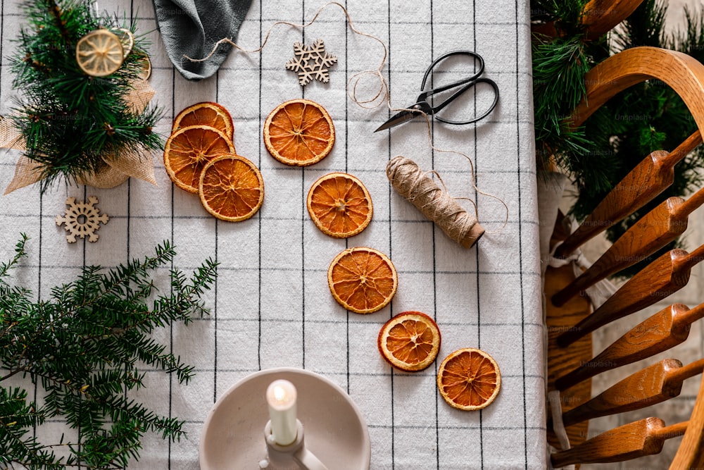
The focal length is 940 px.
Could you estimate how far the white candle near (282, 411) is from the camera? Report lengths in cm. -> 73.7 cm
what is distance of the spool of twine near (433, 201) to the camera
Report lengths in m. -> 0.876 m
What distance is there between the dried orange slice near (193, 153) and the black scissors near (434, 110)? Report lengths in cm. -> 23.2 cm
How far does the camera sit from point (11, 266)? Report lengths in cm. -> 88.0 cm
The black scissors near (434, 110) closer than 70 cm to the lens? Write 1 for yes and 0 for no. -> 0
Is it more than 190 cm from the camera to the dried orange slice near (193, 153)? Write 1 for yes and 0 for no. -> 0
